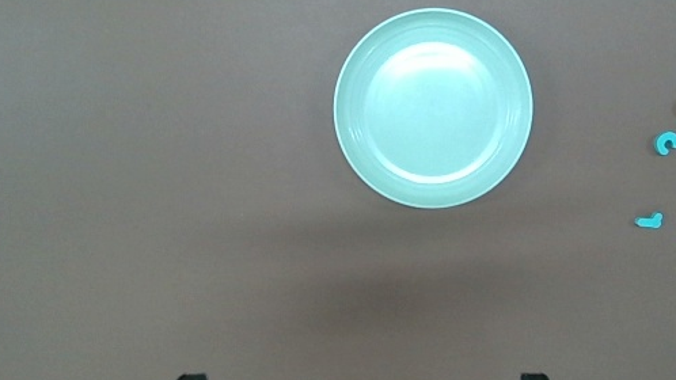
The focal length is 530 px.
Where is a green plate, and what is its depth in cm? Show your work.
Pixel: (432, 91)
Opposite edges: (433, 8), (433, 206)
Apparent span = 206 - 8 = 198 px
Actual span ≈ 19.7 cm
Depth = focal length × actual span / apparent span = 530 × 19.7 / 198 = 52.7 cm
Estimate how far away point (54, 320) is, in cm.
58.4
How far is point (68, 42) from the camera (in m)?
0.536
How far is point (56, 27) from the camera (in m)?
0.534
